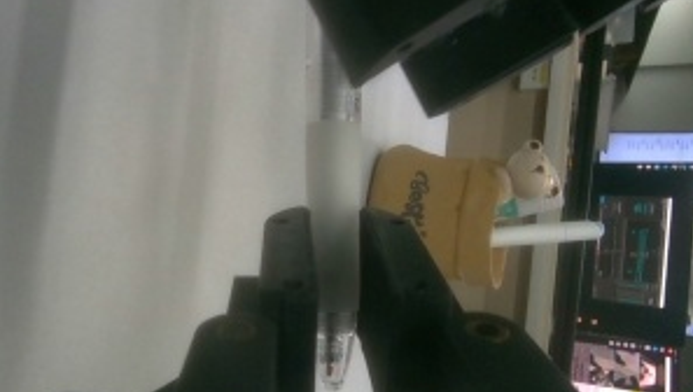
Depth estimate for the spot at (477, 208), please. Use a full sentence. The spot at (477, 208) has a depth from the camera of 291 mm.
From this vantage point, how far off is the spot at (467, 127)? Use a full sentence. The spot at (467, 127) sits 1776 mm from the camera.
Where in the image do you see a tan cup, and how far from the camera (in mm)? (442, 215), 297 mm
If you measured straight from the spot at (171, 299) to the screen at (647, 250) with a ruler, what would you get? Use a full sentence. From the spot at (171, 299) to the screen at (647, 250) it is 1756 mm.
